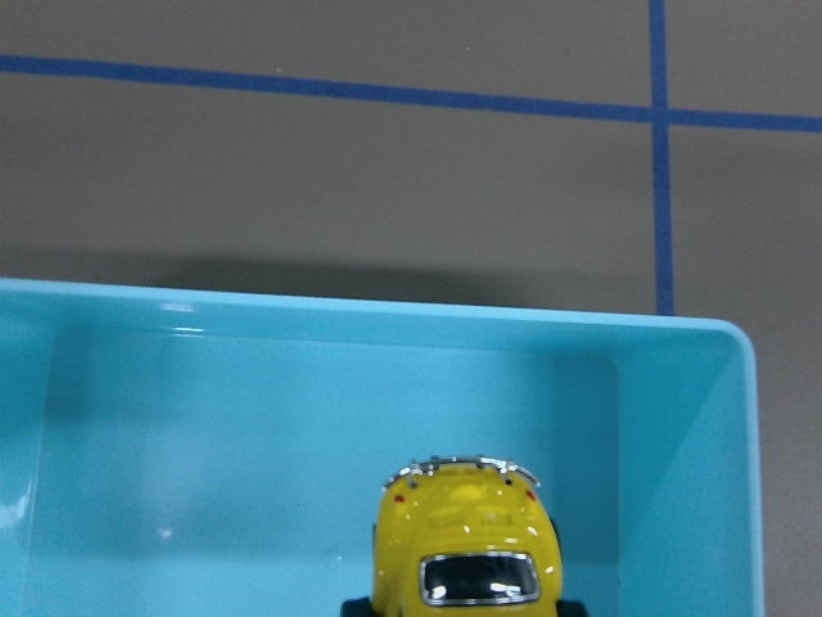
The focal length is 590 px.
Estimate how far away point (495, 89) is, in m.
0.323
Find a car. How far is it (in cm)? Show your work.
Location: (466, 540)
Endpoints: (374, 536), (556, 536)
Size in pixels = 556 - 374 = 182 px
Physical size ≈ 4.4 cm
Distance from the camera = focal length * physical size / size in pixels = 590 * 4.4 / 182 = 14.3 cm
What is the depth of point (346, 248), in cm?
30.9
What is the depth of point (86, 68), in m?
0.312
